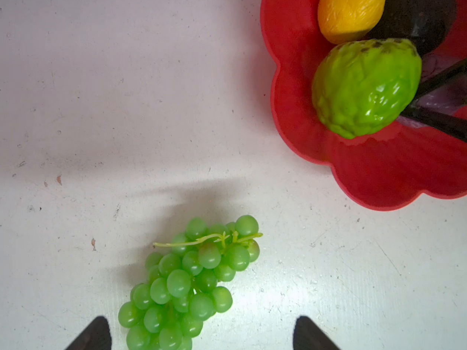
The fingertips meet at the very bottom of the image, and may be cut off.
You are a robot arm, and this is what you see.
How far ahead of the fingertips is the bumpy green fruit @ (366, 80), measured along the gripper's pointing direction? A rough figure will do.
That'd be 14 centimetres.
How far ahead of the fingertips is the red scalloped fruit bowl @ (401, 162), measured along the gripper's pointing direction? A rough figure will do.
That'd be 17 centimetres.
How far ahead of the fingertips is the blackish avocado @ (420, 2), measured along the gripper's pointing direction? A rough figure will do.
That'd be 19 centimetres.
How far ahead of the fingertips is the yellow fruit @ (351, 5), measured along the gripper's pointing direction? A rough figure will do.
That'd be 20 centimetres.
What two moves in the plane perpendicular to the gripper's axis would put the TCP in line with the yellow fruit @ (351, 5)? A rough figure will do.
The gripper should go 13 centimetres right and 13 centimetres up.
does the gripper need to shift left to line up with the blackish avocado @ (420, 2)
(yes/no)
no
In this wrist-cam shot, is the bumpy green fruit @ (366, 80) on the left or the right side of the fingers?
The bumpy green fruit @ (366, 80)? right.
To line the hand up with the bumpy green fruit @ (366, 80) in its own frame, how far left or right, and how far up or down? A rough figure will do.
Shift 13 centimetres right and 7 centimetres up.
